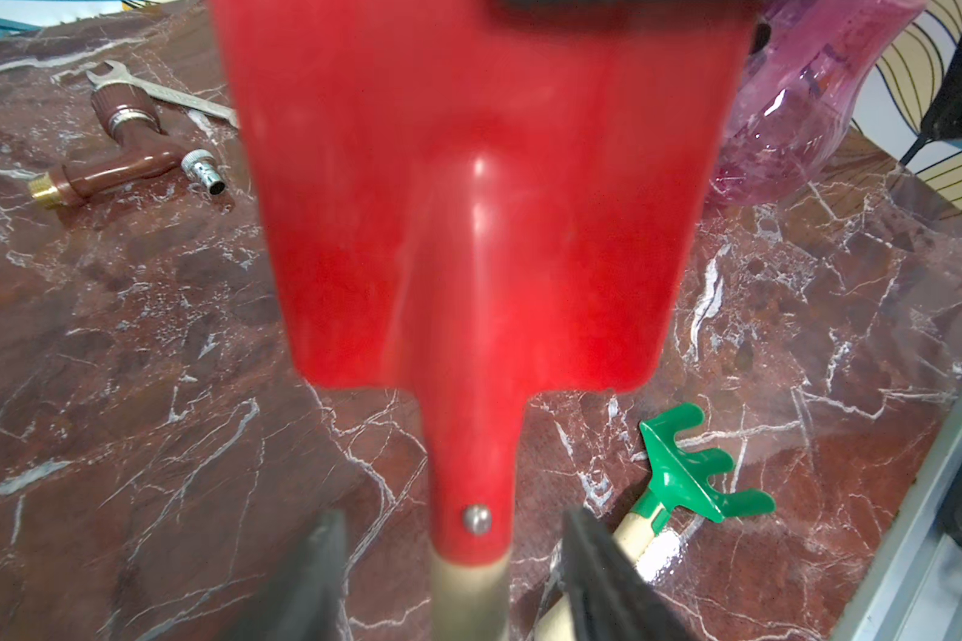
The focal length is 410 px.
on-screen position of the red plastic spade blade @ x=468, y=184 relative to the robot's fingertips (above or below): Above
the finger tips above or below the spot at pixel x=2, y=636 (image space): Above
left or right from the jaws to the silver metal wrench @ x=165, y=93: Left
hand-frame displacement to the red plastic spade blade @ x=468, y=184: 0.2 centimeters right, 7.4 centimeters up, 0.1 centimeters back
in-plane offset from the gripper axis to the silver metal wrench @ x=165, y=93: 24.6 centimeters left, 7.4 centimeters up
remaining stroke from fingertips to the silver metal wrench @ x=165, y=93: 32.4 centimeters
